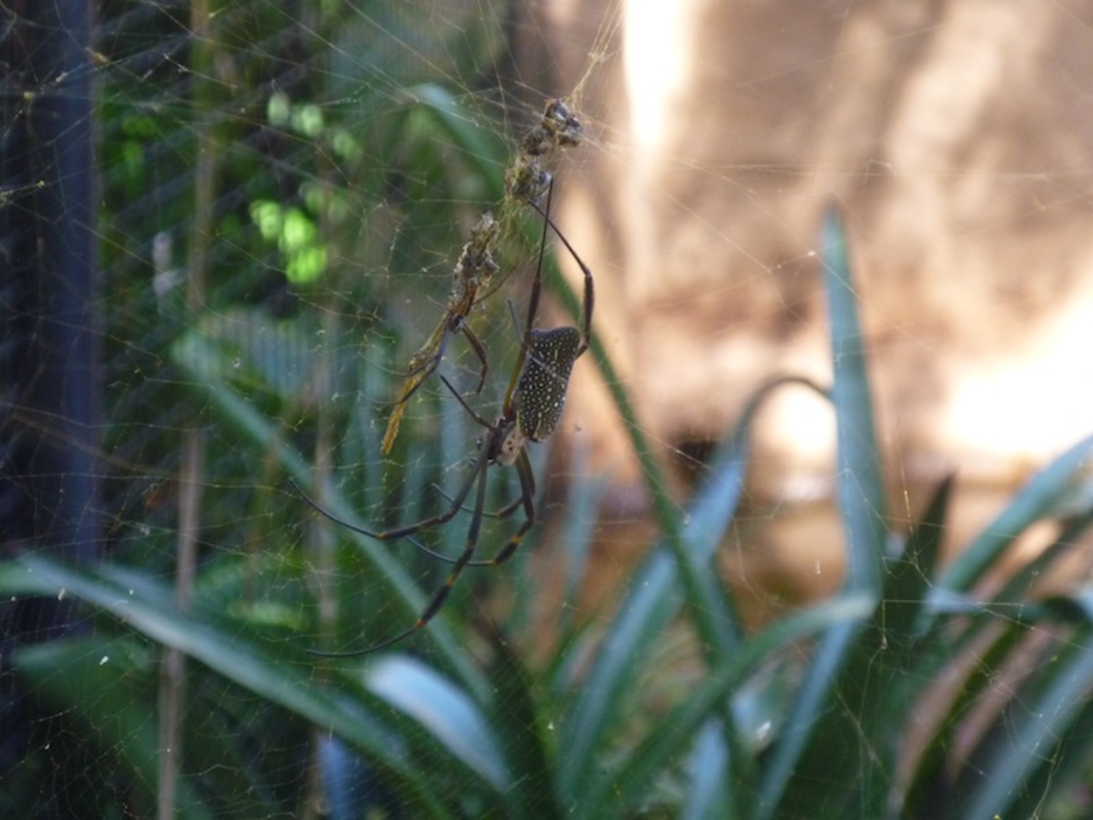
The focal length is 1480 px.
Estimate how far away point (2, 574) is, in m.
0.280
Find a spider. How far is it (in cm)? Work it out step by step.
Location: (499, 438)
Edge pixels: (376, 651), (585, 265)
Size in pixels = sqrt((585 - 376)**2 + (651 - 265)**2) = 439 px
Actual size ~ 8.5 cm
Distance from the camera = focal length * actual size / size in pixels = 1480 * 8.5 / 439 = 28.7 cm
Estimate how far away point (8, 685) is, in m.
0.287
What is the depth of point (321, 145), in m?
0.358
